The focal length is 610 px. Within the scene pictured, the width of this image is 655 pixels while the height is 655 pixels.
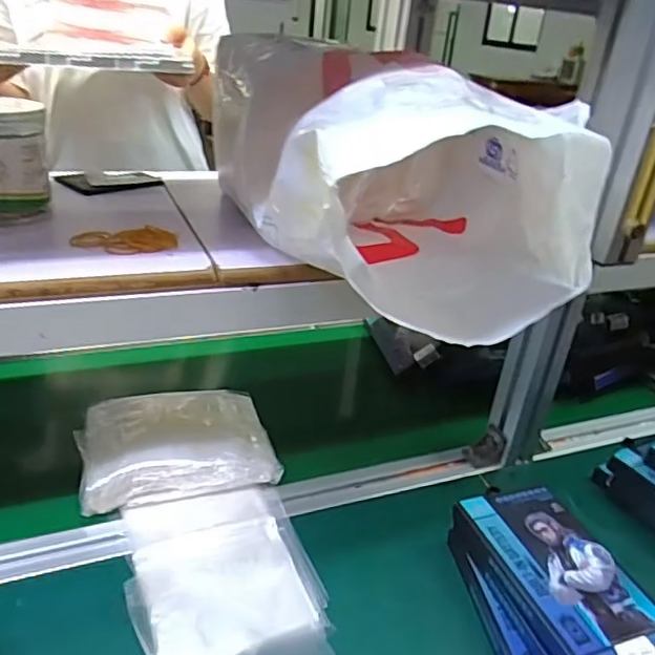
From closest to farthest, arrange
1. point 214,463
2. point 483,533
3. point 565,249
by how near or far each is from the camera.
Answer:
point 565,249 → point 483,533 → point 214,463

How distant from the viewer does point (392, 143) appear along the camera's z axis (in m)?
0.343

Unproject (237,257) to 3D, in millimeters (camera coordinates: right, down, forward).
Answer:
(-74, -58, 504)

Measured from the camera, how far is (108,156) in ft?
3.526

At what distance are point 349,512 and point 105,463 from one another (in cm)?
22.7

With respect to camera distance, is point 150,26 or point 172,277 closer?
point 172,277

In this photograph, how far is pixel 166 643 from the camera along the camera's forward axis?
43.5 cm

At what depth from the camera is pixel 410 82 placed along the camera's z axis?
1.366ft

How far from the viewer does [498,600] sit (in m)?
0.478

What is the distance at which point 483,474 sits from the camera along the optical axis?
2.122 feet

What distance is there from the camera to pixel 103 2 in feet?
3.232

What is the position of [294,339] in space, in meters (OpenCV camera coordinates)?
(-0.049, 0.018, 0.907)

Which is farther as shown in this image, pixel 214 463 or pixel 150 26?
pixel 150 26

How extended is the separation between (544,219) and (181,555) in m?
0.394

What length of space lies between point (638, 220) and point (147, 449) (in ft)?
1.527

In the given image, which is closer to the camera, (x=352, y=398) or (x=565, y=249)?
(x=565, y=249)

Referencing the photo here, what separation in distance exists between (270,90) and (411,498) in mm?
403

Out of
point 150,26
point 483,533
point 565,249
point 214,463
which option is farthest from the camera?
point 150,26

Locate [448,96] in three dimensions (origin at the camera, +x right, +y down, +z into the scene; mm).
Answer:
(79, -151, 397)

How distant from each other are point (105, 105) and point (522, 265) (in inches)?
31.91

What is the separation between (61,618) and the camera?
0.454m

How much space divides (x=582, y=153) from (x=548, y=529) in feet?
0.994

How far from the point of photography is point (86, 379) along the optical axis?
1193 millimetres
